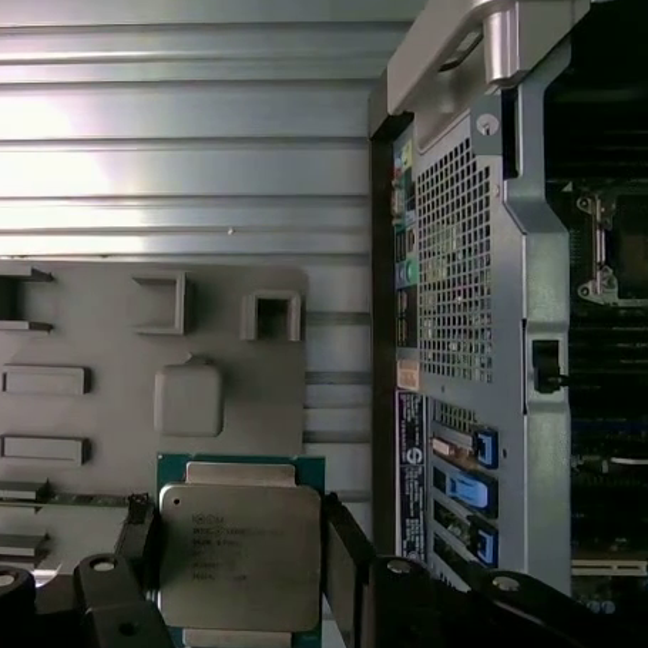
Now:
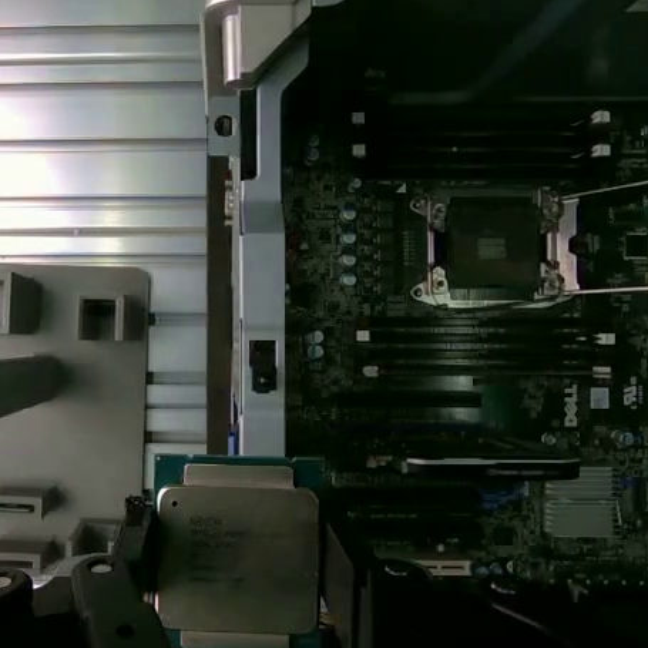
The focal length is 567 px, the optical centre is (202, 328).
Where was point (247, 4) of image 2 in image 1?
[524, 1]
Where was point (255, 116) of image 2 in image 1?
[515, 114]
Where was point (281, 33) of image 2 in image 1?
[560, 30]
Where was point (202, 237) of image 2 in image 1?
[359, 236]
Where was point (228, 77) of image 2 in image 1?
[494, 75]
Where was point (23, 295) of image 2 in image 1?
[189, 295]
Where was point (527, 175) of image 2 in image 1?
out of view
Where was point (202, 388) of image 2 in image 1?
[365, 387]
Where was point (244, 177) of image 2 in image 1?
[506, 176]
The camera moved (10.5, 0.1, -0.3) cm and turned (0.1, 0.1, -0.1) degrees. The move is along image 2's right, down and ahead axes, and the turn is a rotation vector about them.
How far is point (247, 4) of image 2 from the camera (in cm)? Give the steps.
In image 1: (524, 1)
Lens distortion: small
Without the rotation = (524, 1) rotated by (-0.1, -0.1, 0.1) degrees = (523, 3)
Shift in x = 523 - 247 = 276 px
Pixels from centre = 523 - 202 = 321 px
Depth = (focal length × move right - pixels from centre × move ahead) / shift = (567 × 10.5 - 321 × (-0.3)) / 276 = (5953.5 - (-96.3)) / 276 = 6049.8 / 276 = 21.9 cm
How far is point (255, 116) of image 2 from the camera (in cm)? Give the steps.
In image 1: (515, 114)
Lens distortion: small
Without the rotation = (515, 114) rotated by (-0.1, -0.1, 0.1) degrees = (514, 116)
Shift in x = 514 - 255 = 259 px
Pixels from centre = 514 - 202 = 312 px
Depth = (focal length × move right - pixels from centre × move ahead) / shift = (567 × 10.5 - 312 × (-0.3)) / 259 = (5953.5 - (-93.6)) / 259 = 6047.1 / 259 = 23.3 cm
